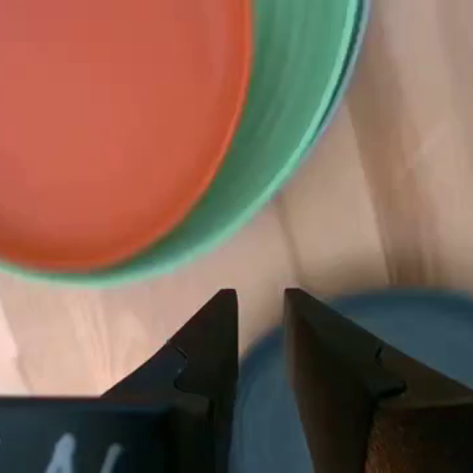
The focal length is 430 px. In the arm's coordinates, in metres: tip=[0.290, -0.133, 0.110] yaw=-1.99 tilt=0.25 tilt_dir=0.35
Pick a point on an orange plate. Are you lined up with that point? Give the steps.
Orange plate: at (53, 105)
Where the gripper would land: (279, 239)
Gap right in the picture ~ -0.103 m
Gap up in the picture ~ 0.066 m
Picture right, in the arm's axes = (cos(yaw), sin(yaw)) = (cos(-1.99), sin(-1.99)) = (-0.407, -0.913)
Picture up, in the arm's axes = (-sin(yaw), cos(yaw)) = (0.913, -0.407)
Move = gap right * picture right + gap up * picture up = -0.103 * (-0.407, -0.913) + 0.066 * (0.913, -0.407) = (0.102, 0.067) m
Target = tip + move = (0.290, -0.133) + (0.102, 0.067) = (0.392, -0.066) m
Length of the move = sqrt(0.102**2 + 0.067**2) = 0.122 m
Lined up (within 0.02 m)? 0.122 >= 0.02, so no
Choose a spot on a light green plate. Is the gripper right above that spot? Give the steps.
Light green plate: at (304, 28)
Where the gripper would land: (279, 239)
Gap right in the picture ~ 0.009 m
Gap up in the picture ~ 0.092 m
Picture right, in the arm's axes = (cos(yaw), sin(yaw)) = (cos(-1.99), sin(-1.99)) = (-0.407, -0.913)
Picture up, in the arm's axes = (-sin(yaw), cos(yaw)) = (0.913, -0.407)
Move = gap right * picture right + gap up * picture up = 0.009 * (-0.407, -0.913) + 0.092 * (0.913, -0.407) = (0.080, -0.046) m
Target = tip + move = (0.290, -0.133) + (0.080, -0.046) = (0.370, -0.179) m
Length of the move = sqrt(0.080**2 + (-0.046)**2) = 0.092 m
Lined up (within 0.02 m)? 0.092 >= 0.02, so no
